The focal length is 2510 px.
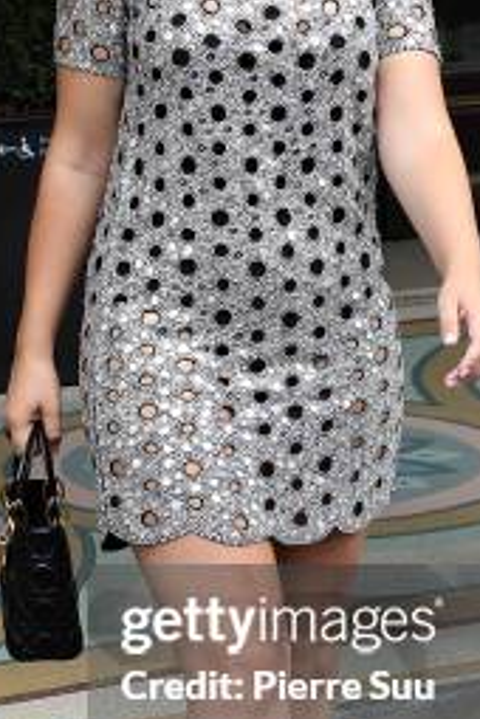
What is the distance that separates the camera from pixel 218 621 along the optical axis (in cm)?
284

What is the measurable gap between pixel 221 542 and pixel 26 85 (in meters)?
4.04

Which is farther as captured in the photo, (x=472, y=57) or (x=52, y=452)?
(x=472, y=57)

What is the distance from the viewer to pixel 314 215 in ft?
9.49

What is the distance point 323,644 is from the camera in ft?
10.1

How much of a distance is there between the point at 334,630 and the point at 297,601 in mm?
114

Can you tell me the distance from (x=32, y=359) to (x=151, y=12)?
425mm

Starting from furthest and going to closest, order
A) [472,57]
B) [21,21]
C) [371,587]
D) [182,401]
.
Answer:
[472,57]
[21,21]
[371,587]
[182,401]

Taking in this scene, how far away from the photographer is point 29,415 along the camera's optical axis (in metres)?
2.93

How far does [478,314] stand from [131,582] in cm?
231

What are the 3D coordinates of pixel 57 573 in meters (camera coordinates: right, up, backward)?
(-0.21, -0.25, -2.90)

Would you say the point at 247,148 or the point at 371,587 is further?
the point at 371,587

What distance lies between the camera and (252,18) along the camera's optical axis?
2.84 m

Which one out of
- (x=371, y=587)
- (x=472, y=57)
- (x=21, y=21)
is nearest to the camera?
(x=371, y=587)

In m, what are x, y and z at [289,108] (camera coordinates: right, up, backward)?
(0.06, 0.29, -2.87)

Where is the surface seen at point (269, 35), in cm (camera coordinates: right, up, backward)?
(3, 37, -284)

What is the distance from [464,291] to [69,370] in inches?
163

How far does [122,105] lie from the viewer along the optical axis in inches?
116

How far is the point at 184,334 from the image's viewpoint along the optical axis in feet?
9.41

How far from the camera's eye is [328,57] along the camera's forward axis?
9.42ft

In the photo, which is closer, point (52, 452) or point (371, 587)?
point (52, 452)

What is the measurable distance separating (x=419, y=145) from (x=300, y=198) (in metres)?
0.17

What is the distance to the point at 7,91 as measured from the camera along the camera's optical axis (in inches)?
264
